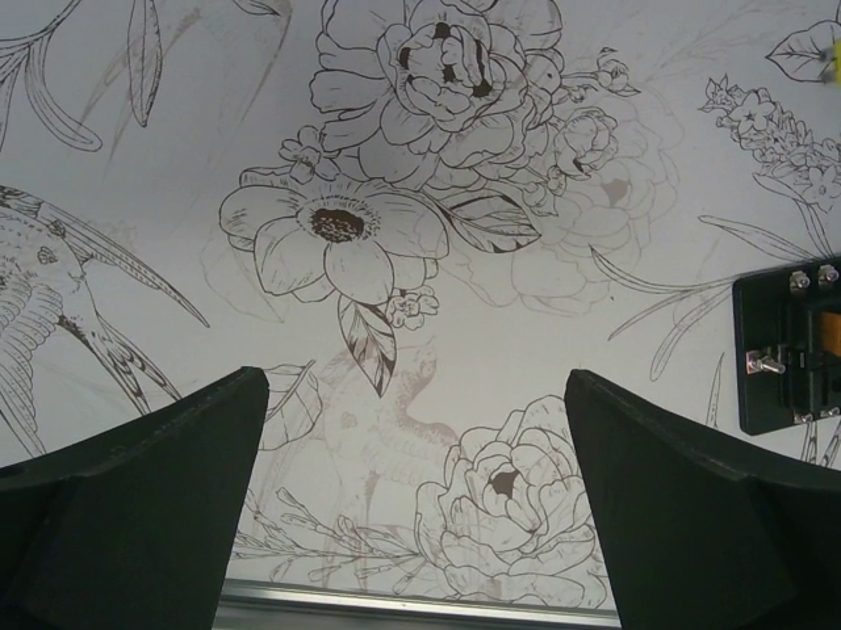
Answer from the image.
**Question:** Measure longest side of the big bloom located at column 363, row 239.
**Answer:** I'd guess 0.100m.

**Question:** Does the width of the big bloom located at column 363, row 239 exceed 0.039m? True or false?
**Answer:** True

